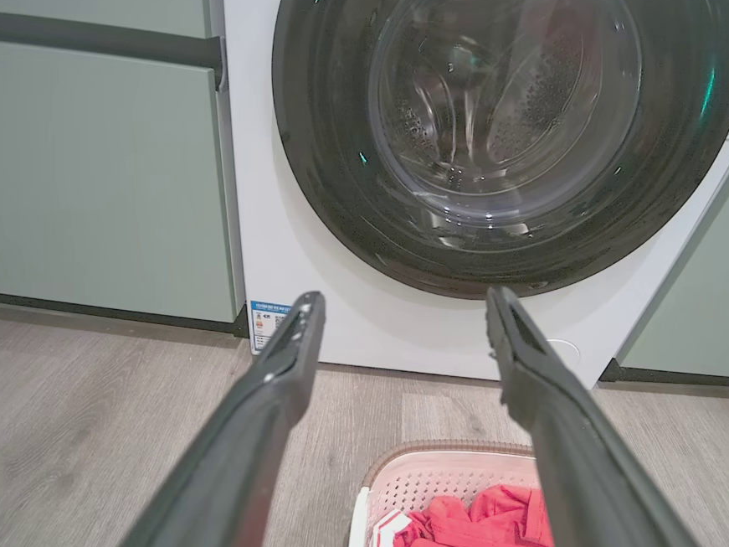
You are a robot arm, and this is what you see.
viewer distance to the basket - 491 millimeters
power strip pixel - power strip not found
